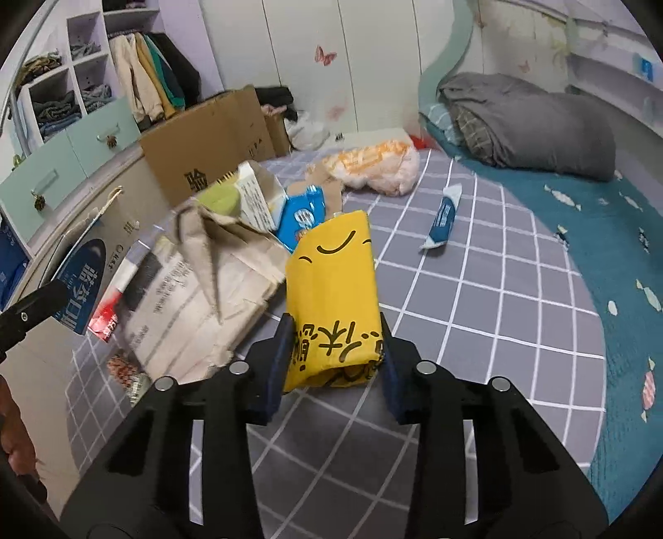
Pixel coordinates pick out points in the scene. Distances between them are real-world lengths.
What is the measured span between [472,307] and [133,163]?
117.5 centimetres

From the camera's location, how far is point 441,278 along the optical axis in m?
0.178

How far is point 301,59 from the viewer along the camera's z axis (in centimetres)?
110.6

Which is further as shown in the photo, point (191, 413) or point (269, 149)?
point (269, 149)

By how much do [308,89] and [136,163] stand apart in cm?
99.2

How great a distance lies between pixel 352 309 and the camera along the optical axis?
10.1cm

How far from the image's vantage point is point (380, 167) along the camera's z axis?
0.819ft

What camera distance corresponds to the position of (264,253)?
0.180 metres

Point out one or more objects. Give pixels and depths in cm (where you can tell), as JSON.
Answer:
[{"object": "yellow packet", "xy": [334, 299], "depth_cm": 10.6}, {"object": "bed", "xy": [613, 232]}]

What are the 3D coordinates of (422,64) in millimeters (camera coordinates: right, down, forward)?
(496, -1063, 1063)

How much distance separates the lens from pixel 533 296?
0.145 meters

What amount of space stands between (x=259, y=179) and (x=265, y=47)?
4.612 feet

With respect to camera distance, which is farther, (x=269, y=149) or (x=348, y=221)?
(x=269, y=149)

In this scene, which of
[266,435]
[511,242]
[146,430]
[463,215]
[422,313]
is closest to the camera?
[146,430]

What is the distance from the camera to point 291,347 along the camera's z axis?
4.07 inches

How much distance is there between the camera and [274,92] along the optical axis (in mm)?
1122

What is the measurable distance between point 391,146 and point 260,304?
19.8cm

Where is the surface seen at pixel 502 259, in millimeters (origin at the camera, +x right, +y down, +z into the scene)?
(139, 3, 177)
